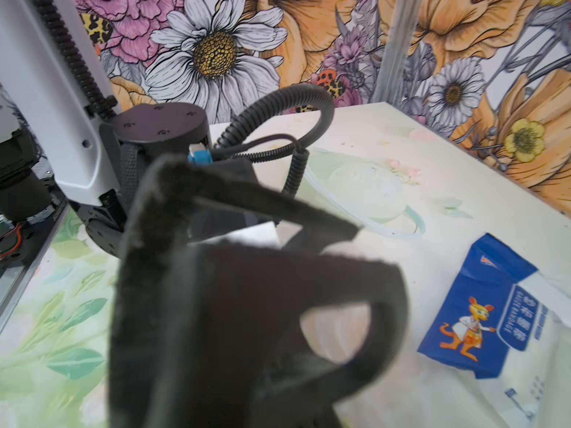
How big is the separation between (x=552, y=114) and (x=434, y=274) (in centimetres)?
31.7

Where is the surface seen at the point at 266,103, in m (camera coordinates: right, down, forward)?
(-0.010, -0.052, 0.127)

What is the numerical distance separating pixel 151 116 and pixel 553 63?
0.543 m

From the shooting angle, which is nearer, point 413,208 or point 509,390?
point 509,390

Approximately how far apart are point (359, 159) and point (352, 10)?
0.346 meters

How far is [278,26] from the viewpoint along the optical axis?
556 mm

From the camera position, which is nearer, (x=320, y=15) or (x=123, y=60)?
(x=123, y=60)

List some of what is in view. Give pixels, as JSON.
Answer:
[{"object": "black C-shaped microphone clip", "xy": [257, 297]}]

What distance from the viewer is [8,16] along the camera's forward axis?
0.127 meters

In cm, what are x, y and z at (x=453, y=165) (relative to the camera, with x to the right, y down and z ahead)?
(28.8, -7.7, 46.4)

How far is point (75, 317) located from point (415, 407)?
333 mm

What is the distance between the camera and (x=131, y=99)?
548 mm

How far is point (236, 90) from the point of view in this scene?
0.606 meters

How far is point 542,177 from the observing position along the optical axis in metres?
0.429

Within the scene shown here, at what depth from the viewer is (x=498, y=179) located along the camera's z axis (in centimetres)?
43.3

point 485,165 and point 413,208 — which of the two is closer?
point 413,208

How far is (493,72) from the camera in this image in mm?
475

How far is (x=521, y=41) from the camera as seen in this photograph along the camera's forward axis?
1.418 ft
